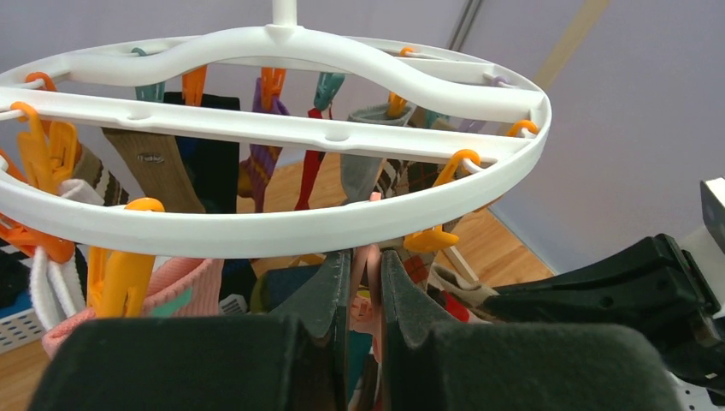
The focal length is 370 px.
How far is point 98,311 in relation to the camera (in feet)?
0.480

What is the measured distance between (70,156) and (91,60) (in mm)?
69

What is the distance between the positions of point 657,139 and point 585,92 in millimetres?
155

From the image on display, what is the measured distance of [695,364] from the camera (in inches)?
8.91

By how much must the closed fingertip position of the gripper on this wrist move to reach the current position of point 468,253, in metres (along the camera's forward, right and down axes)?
(0.659, 0.219, 0.077)

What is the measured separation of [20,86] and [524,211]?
3.053 ft

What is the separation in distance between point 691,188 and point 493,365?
824 millimetres

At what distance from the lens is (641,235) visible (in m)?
0.730

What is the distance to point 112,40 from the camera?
1.534 feet

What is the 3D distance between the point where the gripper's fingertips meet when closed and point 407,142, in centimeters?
5.6

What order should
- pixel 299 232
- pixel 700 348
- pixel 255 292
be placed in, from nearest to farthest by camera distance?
pixel 299 232, pixel 700 348, pixel 255 292

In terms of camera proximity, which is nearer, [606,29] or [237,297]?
[237,297]

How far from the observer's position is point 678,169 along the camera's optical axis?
2.115 feet

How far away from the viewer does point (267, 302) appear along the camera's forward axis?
477mm

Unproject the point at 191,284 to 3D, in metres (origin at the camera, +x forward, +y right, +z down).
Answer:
(0.172, -0.083, 0.035)

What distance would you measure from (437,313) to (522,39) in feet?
2.794

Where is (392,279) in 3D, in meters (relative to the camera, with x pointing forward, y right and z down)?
(0.106, 0.007, 0.020)

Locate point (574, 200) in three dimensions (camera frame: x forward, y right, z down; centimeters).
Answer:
(81.3, 45.5, -1.9)

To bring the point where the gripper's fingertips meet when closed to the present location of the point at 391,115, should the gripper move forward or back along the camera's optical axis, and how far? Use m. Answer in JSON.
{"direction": "forward", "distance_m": 0.115}

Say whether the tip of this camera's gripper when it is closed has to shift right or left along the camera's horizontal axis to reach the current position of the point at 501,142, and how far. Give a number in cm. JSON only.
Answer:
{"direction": "right", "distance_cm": 6.2}

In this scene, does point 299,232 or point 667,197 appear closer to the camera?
point 299,232

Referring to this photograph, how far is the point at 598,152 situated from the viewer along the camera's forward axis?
2.427 ft

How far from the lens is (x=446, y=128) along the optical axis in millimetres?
239

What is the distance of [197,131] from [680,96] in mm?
754

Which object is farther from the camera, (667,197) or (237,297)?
(667,197)

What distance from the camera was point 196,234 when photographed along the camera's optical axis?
11.3cm

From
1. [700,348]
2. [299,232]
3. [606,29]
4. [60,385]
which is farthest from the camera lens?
[606,29]
